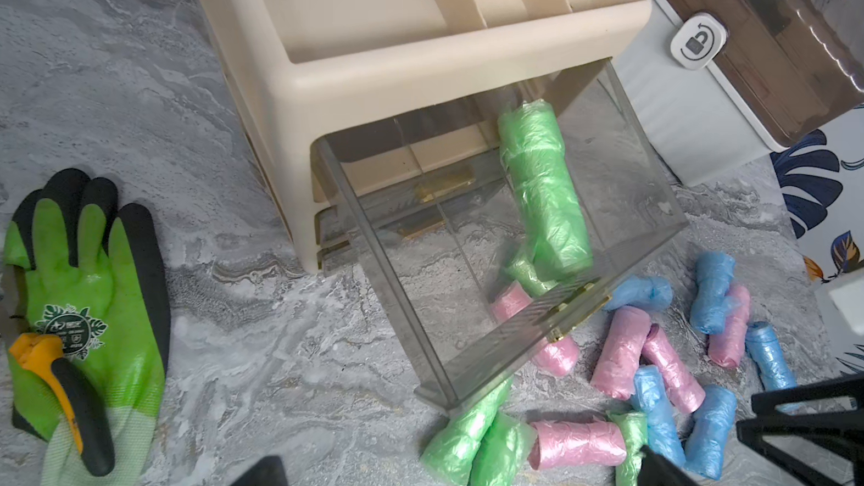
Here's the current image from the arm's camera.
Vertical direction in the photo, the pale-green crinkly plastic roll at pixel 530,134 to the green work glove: down.
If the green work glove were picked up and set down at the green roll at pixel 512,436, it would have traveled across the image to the right.
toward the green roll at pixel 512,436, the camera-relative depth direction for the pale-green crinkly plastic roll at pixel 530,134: farther
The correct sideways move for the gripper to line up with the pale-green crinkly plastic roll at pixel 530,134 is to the right.
